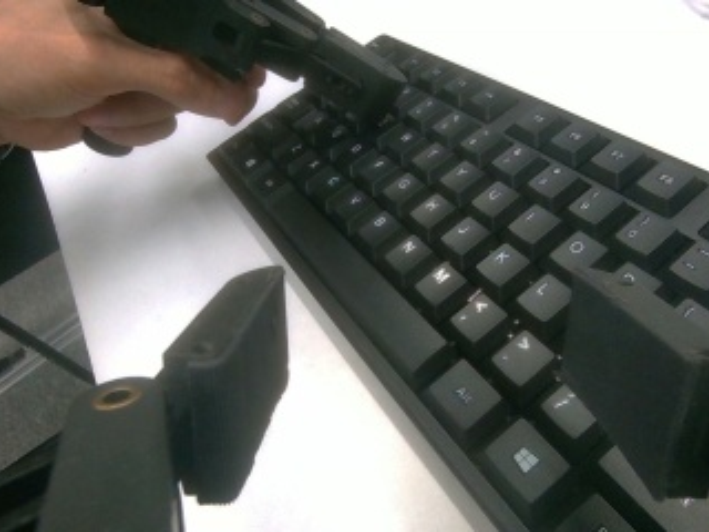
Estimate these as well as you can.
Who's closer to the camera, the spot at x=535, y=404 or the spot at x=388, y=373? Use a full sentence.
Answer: The spot at x=535, y=404 and the spot at x=388, y=373 differ in depth, and the closer of them is the spot at x=535, y=404.
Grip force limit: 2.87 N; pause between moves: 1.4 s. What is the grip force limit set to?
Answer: 2.87 N
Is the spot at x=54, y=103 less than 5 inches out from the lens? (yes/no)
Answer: no
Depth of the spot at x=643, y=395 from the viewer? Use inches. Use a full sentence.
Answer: The spot at x=643, y=395 lies at roughly 2.8 inches from the camera.
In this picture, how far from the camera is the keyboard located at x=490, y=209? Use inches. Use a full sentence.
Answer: From where the picture was taken, the keyboard located at x=490, y=209 is about 6.8 inches away.
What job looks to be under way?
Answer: Grippers seem to be reaching for a keyboard, perhaps to pick it up or press its keys.
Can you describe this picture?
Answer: A hand holds a black device over one end of a black keyboard on a white table, with dark gripper fingers in the foreground.
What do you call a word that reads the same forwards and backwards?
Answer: A word that reads the same both ways is called a palindrome.
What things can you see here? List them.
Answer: Keyboard, hand, black grippers, white table
